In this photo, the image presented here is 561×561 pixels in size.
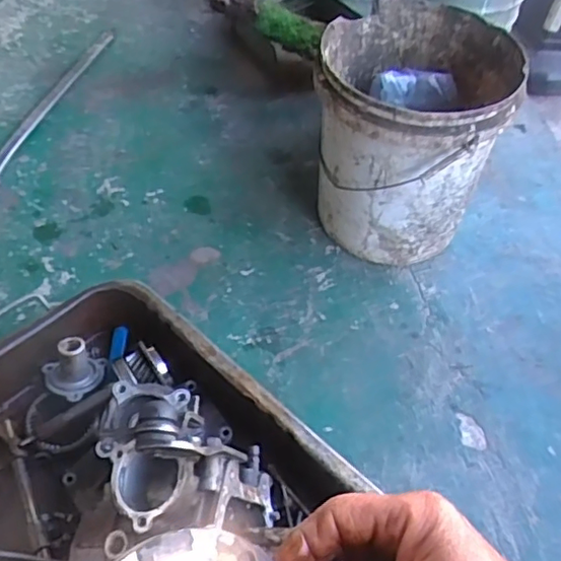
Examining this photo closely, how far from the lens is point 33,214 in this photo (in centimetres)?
102.2

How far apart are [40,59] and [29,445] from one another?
898 millimetres

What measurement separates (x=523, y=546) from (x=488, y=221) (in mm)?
528

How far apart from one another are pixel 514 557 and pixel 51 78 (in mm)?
1195

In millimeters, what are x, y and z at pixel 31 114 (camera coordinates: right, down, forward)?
(-479, -321, 1171)

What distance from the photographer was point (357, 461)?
804 mm

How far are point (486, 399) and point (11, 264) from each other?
75.1cm

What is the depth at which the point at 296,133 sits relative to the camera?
4.060ft

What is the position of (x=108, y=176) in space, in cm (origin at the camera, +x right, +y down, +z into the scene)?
(-31.1, -18.8, 109.2)

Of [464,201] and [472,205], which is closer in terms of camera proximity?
[464,201]

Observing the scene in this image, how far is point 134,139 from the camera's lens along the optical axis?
1160 millimetres

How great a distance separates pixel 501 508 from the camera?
76.5 centimetres

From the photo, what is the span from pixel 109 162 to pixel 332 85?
1.632 feet

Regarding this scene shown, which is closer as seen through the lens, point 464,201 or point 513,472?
point 513,472

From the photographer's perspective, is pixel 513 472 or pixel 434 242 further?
pixel 434 242

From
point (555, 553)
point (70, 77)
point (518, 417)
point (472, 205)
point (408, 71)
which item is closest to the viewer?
point (555, 553)

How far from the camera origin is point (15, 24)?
1377 mm

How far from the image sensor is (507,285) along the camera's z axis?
971mm

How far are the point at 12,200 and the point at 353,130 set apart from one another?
606mm

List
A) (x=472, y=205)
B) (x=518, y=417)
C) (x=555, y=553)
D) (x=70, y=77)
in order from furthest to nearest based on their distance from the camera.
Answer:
1. (x=70, y=77)
2. (x=472, y=205)
3. (x=518, y=417)
4. (x=555, y=553)

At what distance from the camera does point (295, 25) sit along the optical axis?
3.940 ft

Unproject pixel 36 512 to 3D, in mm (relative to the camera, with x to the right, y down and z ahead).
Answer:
(-285, 271, 706)

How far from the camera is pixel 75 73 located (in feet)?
4.16
